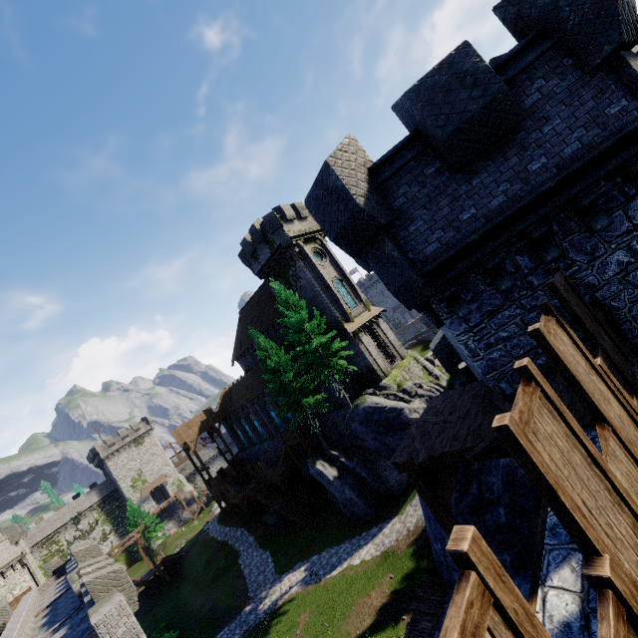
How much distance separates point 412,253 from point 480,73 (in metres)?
3.37

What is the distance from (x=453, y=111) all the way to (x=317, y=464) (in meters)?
28.7

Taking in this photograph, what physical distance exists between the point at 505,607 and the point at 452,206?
21.4 feet

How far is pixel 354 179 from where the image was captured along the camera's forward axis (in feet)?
21.9

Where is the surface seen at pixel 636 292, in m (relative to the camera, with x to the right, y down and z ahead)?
(6.28, -0.52, 6.30)

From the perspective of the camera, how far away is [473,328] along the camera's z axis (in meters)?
7.09

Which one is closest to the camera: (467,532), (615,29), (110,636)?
(467,532)

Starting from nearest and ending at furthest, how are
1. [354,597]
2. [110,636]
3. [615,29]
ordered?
[615,29]
[110,636]
[354,597]

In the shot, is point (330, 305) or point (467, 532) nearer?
point (467, 532)

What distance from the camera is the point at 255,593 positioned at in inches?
1084

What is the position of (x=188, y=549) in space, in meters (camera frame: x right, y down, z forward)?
(-17.96, 31.85, 44.03)

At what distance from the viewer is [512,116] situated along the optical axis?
5.89 metres

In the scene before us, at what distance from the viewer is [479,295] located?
700cm

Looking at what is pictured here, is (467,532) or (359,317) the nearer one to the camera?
(467,532)

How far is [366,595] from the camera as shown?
784 inches

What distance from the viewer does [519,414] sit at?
255cm

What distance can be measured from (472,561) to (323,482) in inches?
1188

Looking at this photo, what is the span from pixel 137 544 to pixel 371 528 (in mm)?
38972

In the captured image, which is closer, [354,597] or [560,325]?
[560,325]

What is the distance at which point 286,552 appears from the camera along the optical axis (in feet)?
98.9

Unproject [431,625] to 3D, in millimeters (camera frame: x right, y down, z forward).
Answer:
(3194, 8731, 9086)

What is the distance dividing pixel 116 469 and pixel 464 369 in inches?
2922

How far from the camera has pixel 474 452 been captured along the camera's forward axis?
5.70 metres
